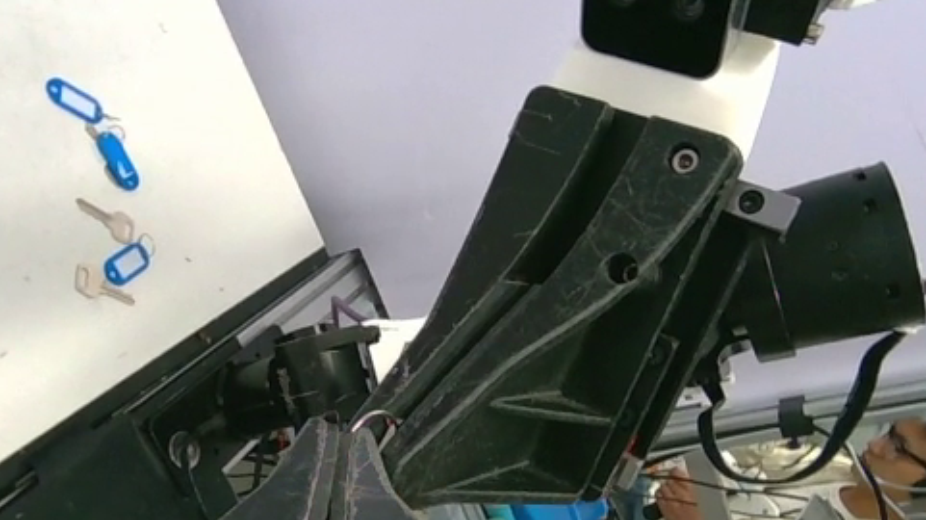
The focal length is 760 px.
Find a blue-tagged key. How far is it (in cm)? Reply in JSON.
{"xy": [64, 93], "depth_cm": 56.5}
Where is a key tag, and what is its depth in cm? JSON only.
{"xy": [128, 264], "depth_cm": 58.1}
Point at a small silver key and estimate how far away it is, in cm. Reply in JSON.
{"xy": [120, 222], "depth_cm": 58.5}
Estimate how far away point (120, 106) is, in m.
0.613
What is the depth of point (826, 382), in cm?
73.1
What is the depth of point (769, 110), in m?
0.654
